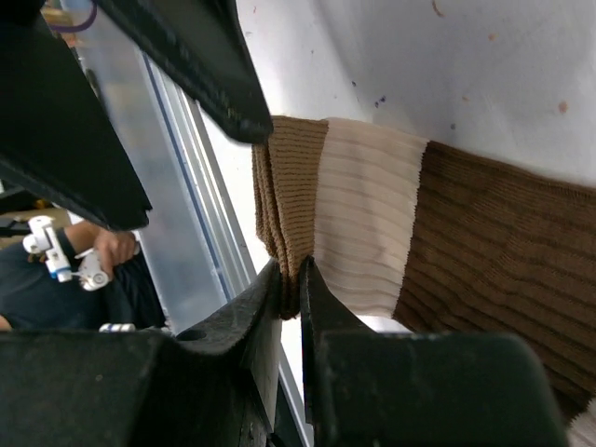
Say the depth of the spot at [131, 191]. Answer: 4.3 in
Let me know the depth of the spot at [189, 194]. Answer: 14.4 in
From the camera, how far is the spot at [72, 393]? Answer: 1.2 in
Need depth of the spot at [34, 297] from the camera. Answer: 38.3 in
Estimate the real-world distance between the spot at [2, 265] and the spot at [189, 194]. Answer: 37.8 in
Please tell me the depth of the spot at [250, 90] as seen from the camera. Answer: 3.0 in
